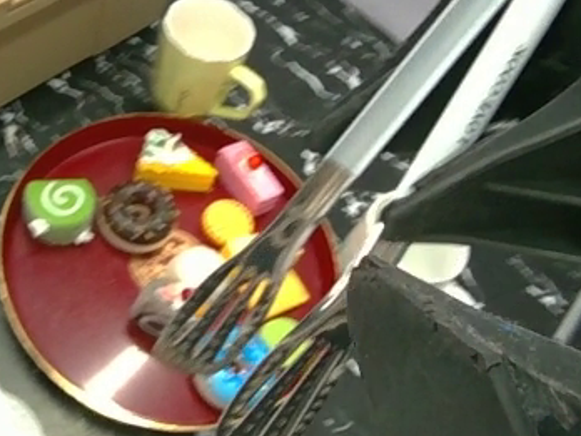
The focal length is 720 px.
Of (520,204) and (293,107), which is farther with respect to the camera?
(293,107)

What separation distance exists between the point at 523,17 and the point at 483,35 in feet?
0.07

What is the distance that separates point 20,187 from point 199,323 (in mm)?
365

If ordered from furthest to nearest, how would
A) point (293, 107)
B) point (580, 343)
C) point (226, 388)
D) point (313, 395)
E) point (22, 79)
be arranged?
point (293, 107) > point (580, 343) > point (22, 79) > point (226, 388) > point (313, 395)

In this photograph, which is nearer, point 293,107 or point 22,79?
point 22,79

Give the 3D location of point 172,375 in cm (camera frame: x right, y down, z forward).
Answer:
(-9.7, 12.7, 58.8)

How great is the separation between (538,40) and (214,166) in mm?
449

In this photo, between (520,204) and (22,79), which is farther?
(22,79)

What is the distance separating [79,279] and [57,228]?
4.9cm

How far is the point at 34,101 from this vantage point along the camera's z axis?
0.68 metres

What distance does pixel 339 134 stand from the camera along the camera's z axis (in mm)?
299

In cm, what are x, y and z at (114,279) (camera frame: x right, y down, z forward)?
(-15.2, 5.4, 61.0)

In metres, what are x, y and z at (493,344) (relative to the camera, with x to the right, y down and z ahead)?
(0.025, 0.016, 0.101)

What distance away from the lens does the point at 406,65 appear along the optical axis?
28.2 centimetres

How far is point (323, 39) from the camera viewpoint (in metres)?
0.87

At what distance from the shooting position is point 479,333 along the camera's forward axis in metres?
0.10

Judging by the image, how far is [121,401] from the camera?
1.834 ft

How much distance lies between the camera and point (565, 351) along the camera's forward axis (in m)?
0.10

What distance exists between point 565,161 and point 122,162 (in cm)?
47.9

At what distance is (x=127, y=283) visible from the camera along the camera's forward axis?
0.61 meters

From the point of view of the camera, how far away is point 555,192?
0.880 ft

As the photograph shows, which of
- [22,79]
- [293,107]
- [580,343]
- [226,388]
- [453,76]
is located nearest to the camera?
[453,76]

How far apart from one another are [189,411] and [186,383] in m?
0.02
